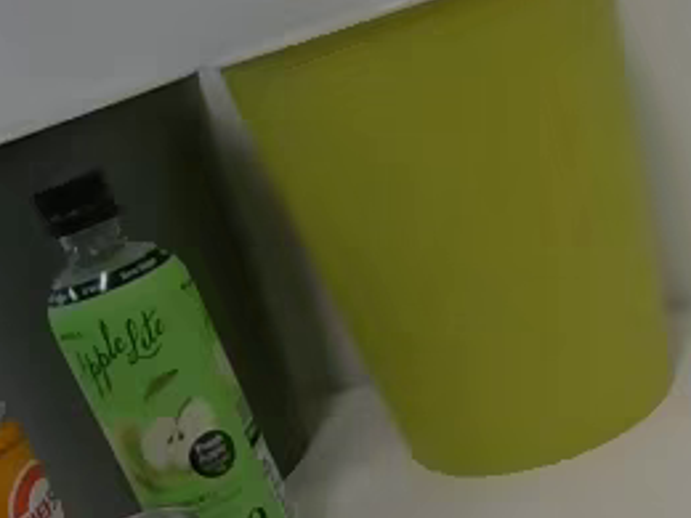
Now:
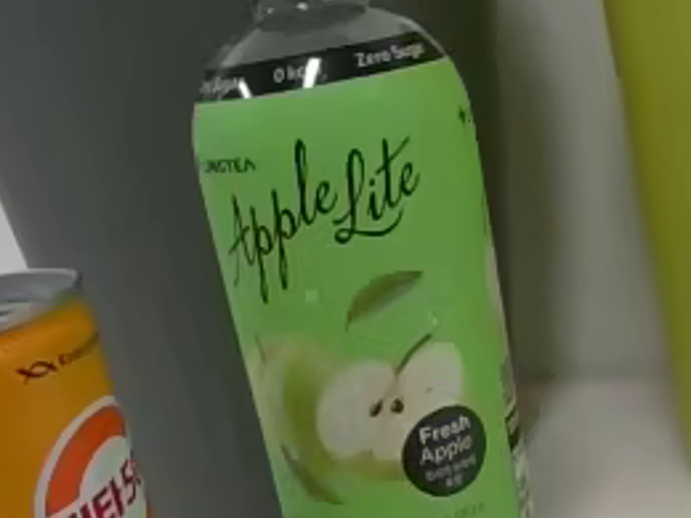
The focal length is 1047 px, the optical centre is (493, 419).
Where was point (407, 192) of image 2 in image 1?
[160, 333]
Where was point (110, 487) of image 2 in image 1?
[43, 502]
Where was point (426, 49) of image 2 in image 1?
[158, 258]
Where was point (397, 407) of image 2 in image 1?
[181, 437]
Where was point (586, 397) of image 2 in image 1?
[356, 400]
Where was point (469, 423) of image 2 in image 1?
[222, 437]
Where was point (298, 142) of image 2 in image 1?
[101, 320]
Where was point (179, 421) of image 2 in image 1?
[79, 467]
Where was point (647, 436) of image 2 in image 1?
[388, 420]
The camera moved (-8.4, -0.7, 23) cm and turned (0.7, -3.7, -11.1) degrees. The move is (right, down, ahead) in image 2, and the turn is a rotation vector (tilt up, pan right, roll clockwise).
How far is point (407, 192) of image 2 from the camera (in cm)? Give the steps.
Same point in image 1: (160, 333)
Lens distortion: small
Without the rotation = (160, 333) rotated by (-0.7, 3.7, 11.1) degrees = (254, 292)
Shift in x = 254 − 407 = -153 px
Pixels from centre = 254 − 493 = -239 px
Depth = (focal length × move right − pixels from centre × move ahead) / shift = (1047 × (-8.4) − (-239) × 23) / (-153) = (-8794.8 − (-5497)) / (-153) = -3297.8 / (-153) = 21.6 cm
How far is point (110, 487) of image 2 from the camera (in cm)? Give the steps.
Same point in image 1: (43, 502)
Lens distortion: small
Without the rotation = (43, 502) rotated by (-0.7, 3.7, 11.1) degrees = (112, 433)
Shift in y = 433 − 487 = -54 px
Pixels from centre = 433 − 419 = 14 px
Depth = (focal length × move down − pixels from centre × move ahead) / shift = (1047 × (-0.7) − 14 × 23) / (-54) = (-732.9 − 322) / (-54) = -1054.9 / (-54) = 19.5 cm
